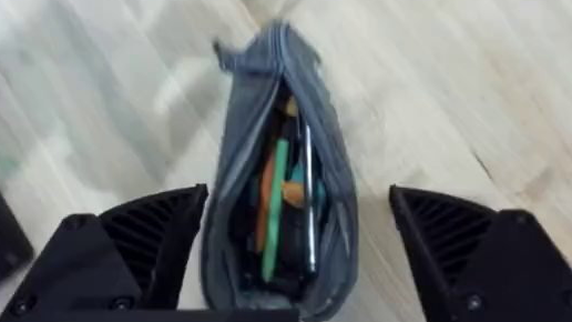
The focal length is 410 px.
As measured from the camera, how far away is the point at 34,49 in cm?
39.3

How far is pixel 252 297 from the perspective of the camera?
1.035 ft

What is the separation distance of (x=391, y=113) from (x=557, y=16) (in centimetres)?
16.5

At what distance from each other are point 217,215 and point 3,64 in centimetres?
28.8

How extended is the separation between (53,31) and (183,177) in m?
0.190

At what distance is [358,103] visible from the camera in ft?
1.179

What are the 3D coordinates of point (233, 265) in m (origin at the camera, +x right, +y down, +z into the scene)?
(-0.039, 0.078, 0.303)

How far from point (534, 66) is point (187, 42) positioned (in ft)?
1.015

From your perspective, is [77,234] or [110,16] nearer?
[77,234]

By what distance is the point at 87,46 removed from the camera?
1.274 ft

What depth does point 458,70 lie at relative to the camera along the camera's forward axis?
352 millimetres

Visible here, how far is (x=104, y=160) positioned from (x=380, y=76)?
26.5 cm

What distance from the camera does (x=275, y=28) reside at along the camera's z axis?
29.8cm

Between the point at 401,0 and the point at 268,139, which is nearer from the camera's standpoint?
the point at 268,139

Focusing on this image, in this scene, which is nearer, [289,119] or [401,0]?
[289,119]

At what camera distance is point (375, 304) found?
13.68 inches

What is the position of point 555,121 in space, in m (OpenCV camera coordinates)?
(0.231, -0.034, 0.341)

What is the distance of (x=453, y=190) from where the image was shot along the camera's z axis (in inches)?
13.64

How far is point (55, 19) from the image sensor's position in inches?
15.45

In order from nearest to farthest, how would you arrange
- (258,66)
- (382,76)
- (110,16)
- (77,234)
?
1. (77,234)
2. (258,66)
3. (382,76)
4. (110,16)

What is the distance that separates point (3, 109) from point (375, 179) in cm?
35.7

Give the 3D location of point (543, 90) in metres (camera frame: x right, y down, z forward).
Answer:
(0.222, -0.061, 0.344)

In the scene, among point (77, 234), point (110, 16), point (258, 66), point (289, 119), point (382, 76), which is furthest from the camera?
point (110, 16)
